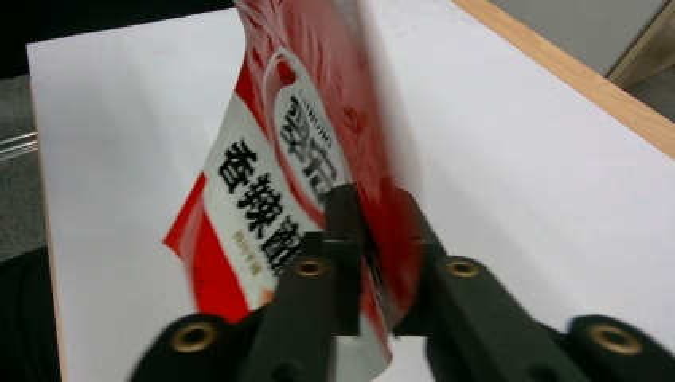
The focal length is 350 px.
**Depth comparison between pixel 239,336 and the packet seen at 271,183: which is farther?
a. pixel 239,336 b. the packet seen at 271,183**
b

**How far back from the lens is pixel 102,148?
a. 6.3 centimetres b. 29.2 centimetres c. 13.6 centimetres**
b

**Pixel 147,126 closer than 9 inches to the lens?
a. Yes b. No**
b

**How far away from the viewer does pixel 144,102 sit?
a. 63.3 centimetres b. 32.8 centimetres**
b

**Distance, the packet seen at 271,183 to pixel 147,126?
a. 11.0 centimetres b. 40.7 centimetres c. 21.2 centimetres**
c

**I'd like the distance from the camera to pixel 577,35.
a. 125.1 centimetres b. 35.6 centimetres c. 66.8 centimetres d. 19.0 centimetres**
a

